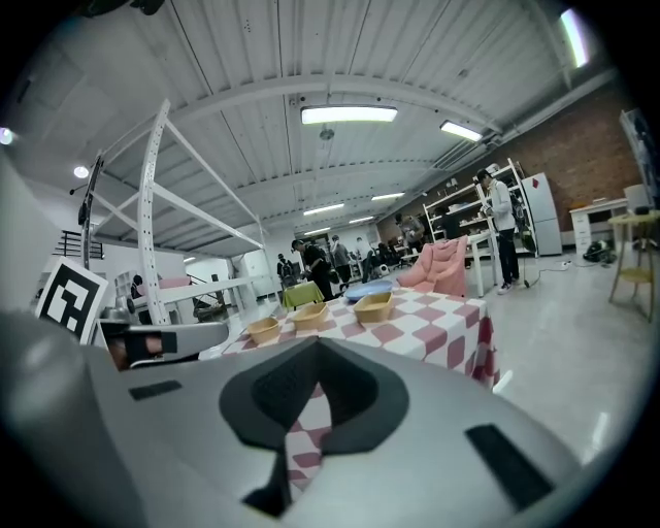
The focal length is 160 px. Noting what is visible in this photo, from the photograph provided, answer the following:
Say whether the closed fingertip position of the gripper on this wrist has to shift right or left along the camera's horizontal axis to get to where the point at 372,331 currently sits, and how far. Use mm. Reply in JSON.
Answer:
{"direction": "right", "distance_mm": 145}

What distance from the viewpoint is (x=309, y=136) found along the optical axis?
1.999 meters

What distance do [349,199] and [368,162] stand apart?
176.8 centimetres

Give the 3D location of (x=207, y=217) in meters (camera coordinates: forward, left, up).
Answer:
(0.822, 0.707, 0.287)

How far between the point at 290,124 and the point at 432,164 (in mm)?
3988

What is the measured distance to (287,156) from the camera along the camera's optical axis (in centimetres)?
231.8

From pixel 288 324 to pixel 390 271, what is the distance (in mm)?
5427

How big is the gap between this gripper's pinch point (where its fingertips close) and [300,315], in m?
0.560

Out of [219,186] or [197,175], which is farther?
[219,186]

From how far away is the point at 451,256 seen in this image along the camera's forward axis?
1459 millimetres

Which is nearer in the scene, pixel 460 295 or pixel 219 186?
pixel 219 186

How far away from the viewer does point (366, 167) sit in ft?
10.198

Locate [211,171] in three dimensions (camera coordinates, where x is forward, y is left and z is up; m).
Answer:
(0.947, 0.841, 0.704)

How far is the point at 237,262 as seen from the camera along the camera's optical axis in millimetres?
2241

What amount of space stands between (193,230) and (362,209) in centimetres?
516.7

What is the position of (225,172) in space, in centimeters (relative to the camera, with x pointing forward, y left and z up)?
(219.6, 164.7, 155.1)

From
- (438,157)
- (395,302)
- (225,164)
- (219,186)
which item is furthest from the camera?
(438,157)

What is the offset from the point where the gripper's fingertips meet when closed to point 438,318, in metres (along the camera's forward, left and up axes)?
(0.223, -0.305, -0.087)

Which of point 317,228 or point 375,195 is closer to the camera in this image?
point 375,195

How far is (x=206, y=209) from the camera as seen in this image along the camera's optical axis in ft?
4.550

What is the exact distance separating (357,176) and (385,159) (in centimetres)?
79.6

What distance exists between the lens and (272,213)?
4.529m

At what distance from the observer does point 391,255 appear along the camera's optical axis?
5.342 m

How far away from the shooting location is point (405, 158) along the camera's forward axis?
10.167 feet

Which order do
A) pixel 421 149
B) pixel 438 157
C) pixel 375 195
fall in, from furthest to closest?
pixel 375 195 > pixel 438 157 > pixel 421 149

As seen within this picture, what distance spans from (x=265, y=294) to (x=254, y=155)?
4.469 meters

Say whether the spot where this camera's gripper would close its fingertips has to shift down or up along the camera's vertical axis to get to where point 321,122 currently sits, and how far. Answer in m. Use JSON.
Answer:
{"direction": "up", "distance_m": 1.660}
